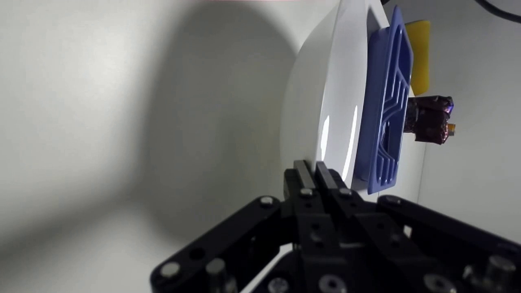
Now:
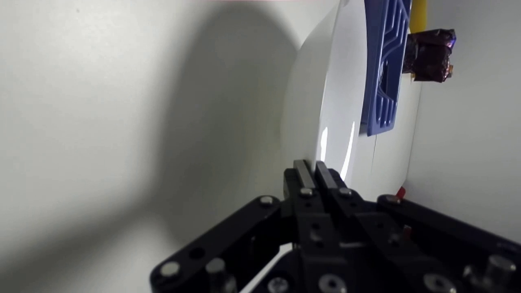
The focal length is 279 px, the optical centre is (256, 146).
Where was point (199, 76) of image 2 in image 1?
[226, 150]
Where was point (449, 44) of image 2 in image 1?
[447, 110]
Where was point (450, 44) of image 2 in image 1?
[448, 110]
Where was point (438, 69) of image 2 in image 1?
[437, 132]
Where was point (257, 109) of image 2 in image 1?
[268, 172]
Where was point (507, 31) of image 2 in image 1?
[507, 95]
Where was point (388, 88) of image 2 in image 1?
[390, 147]
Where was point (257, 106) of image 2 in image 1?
[269, 169]
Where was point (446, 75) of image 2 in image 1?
[445, 137]
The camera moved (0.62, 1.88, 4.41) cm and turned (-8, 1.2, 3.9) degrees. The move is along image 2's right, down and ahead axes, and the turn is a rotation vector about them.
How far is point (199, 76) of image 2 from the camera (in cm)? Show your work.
Match in image 1: (226, 150)
Lens distortion: small
Corrected for the turn = (226, 150) rotated by (8, -1.2, -3.9) degrees = (219, 113)
Shift in y = 113 - 76 = 37 px
Pixels from centre = 113 - 146 = -33 px
Depth = (focal length * move down - pixels from centre * move ahead) / shift = (279 * 1.88 - (-33) * 4.41) / 37 = (524.52 - (-145.53)) / 37 = 670.05 / 37 = 18.1 cm
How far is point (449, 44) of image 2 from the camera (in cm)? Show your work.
Match in image 1: (447, 110)
Lens distortion: small
Corrected for the turn = (447, 110) rotated by (8, -1.2, -3.9) degrees = (440, 57)
Shift in y = 57 - 44 = 13 px
Pixels from centre = 57 - 146 = -89 px
Depth = (focal length * move down - pixels from centre * move ahead) / shift = (279 * 1.88 - (-89) * 4.41) / 13 = (524.52 - (-392.49)) / 13 = 917.01 / 13 = 70.5 cm
